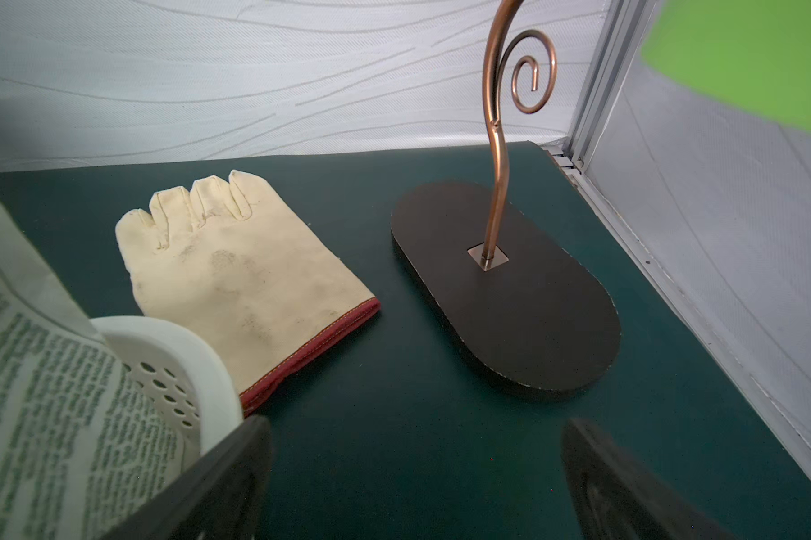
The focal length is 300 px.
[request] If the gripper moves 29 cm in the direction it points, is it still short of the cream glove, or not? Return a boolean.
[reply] False
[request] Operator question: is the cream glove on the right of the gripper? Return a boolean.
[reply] False
